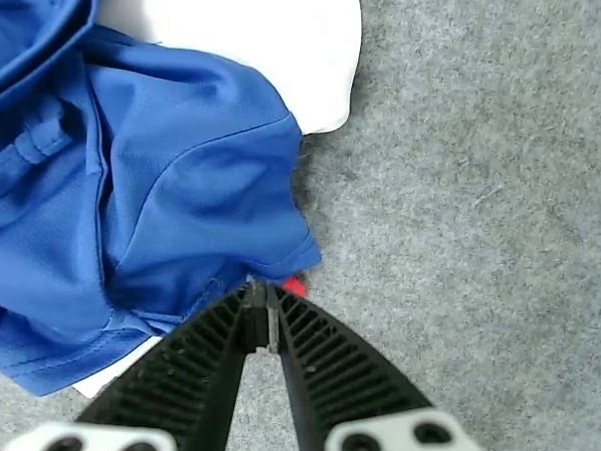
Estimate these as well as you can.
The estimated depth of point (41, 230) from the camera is 16.1 cm.
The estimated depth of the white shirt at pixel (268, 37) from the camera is 18.8 cm.
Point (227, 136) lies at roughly 17.3 cm from the camera.
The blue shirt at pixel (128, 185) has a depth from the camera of 16.4 cm.
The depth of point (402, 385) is 8.7 cm.
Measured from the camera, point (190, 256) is 18.4 cm away.
